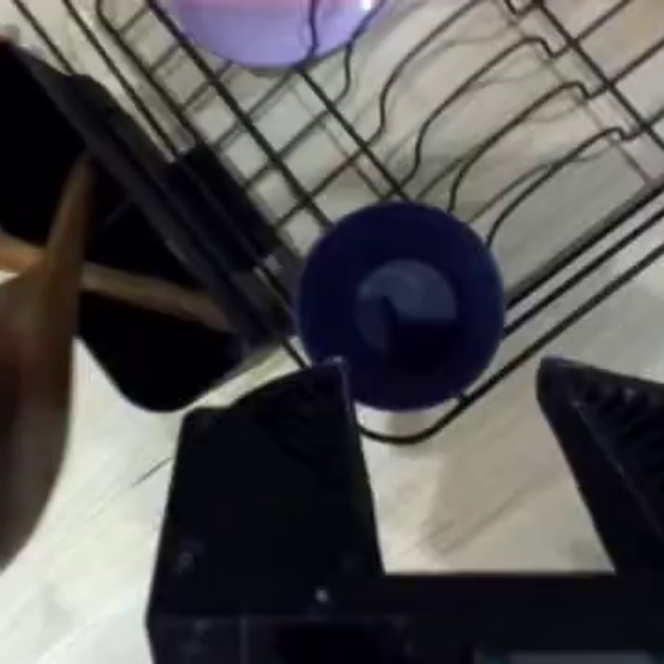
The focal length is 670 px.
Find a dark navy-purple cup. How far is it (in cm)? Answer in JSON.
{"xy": [401, 303], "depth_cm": 28.6}
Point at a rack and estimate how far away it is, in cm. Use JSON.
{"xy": [552, 117], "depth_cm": 34.4}
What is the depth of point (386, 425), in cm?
36.3
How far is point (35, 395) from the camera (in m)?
0.18
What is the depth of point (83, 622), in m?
0.39
